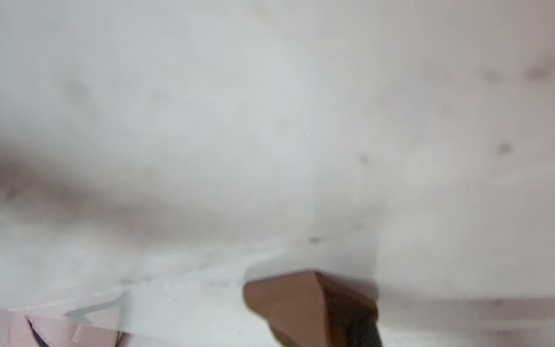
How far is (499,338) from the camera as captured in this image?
110mm

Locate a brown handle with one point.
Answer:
[296, 303]

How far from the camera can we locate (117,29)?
0.040m

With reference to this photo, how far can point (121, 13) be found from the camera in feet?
0.128

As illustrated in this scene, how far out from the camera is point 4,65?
45 mm

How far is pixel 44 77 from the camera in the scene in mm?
45

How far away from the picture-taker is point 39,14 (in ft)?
0.133

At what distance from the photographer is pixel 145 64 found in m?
0.042
